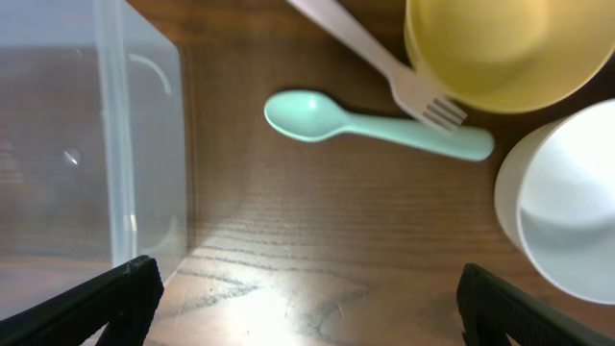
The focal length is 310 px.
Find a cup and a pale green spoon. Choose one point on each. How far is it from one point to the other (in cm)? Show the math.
Cup: at (555, 176), depth ≈ 21.9 cm
Pale green spoon: at (304, 114), depth ≈ 21.5 cm
Offset across the image ≈ 18.4 cm
Depth offset = 21.9 − 21.5 = 0.4 cm
Straight-line distance = √(offset across the image² + depth offset²) = √(18.4² + 0.4²) = 18.4 cm
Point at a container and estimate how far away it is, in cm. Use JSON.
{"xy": [92, 158], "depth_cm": 23.1}
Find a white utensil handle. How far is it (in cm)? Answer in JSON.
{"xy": [361, 39], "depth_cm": 21.5}
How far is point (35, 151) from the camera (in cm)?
23.2
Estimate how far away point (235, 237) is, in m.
0.23
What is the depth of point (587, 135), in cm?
21.4
